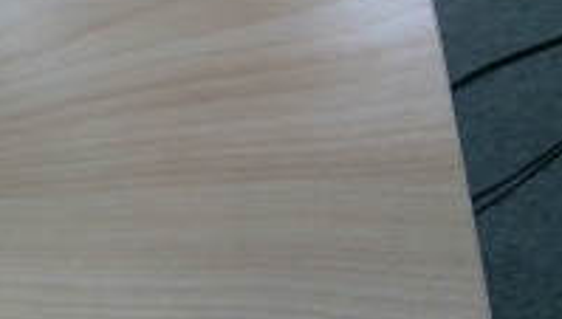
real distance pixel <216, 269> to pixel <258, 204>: 20 millimetres
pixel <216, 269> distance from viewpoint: 148 millimetres
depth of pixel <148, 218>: 160 millimetres
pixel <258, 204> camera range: 158 millimetres
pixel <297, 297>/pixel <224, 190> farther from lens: Pixel <224, 190>
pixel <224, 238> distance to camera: 153 millimetres
